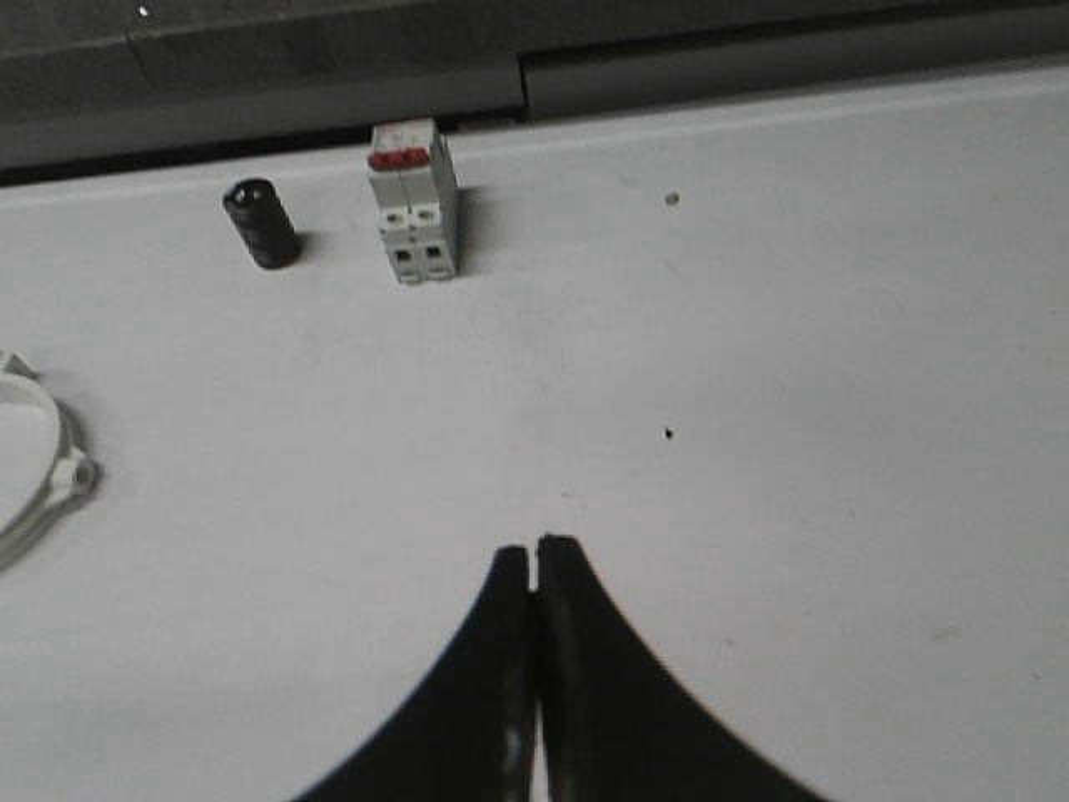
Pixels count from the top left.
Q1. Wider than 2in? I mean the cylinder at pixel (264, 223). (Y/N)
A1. N

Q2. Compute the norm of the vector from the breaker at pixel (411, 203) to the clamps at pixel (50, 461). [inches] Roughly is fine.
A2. The estimated distance from the clamps at pixel (50, 461) to the breaker at pixel (411, 203) is 9in.

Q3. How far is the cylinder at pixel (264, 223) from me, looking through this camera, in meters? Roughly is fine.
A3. The camera is separated from the cylinder at pixel (264, 223) by 0.48m.

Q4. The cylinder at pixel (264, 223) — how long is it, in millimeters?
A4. From one end to the other, the cylinder at pixel (264, 223) is roughly 55mm.

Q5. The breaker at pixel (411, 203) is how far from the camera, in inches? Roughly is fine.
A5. The estimated depth of the breaker at pixel (411, 203) from the camera is 18in.

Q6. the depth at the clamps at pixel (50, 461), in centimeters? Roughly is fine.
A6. The clamps at pixel (50, 461) sits 41cm from the camera.

